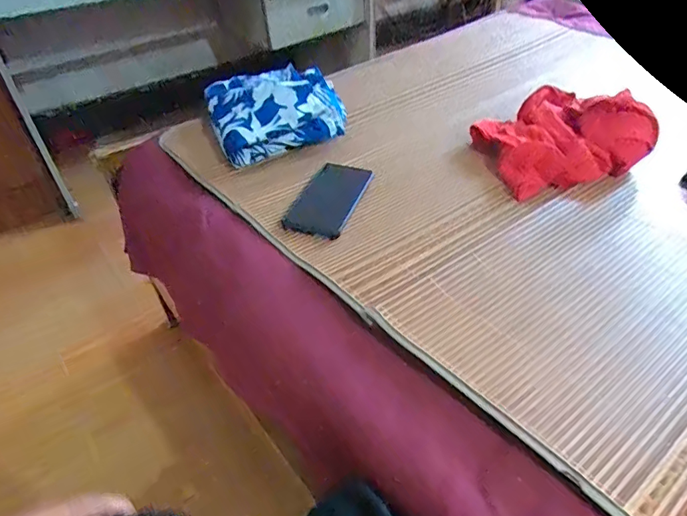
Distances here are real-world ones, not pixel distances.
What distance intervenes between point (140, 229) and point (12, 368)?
20.50 inches

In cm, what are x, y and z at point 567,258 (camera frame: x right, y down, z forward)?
(25.4, 0.1, 53.6)

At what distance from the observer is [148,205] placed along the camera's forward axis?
0.79 meters

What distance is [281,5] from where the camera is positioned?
1370 millimetres

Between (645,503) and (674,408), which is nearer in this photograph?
(645,503)

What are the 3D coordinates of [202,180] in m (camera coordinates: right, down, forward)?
(-0.230, -0.126, 0.770)

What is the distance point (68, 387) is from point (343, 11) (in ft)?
4.24

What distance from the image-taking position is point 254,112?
0.70 meters

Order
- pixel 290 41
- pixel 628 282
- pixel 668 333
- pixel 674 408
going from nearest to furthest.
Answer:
pixel 674 408, pixel 668 333, pixel 628 282, pixel 290 41

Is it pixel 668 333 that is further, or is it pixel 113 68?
pixel 113 68

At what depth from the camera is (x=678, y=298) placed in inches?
19.26

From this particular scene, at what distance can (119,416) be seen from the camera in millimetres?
933

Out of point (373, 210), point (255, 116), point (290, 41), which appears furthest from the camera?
point (290, 41)

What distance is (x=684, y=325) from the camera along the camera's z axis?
18.25 inches

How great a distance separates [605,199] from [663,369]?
0.26m

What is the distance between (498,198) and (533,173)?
0.05 m

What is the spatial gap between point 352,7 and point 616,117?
110.0cm

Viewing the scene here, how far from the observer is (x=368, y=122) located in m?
0.78

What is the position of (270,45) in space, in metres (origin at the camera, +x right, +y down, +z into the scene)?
(-0.228, -0.664, 1.482)

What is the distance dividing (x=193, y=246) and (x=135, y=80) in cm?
113.3

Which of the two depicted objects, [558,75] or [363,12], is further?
[363,12]

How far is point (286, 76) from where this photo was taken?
788 millimetres

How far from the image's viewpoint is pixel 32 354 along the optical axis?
3.404ft
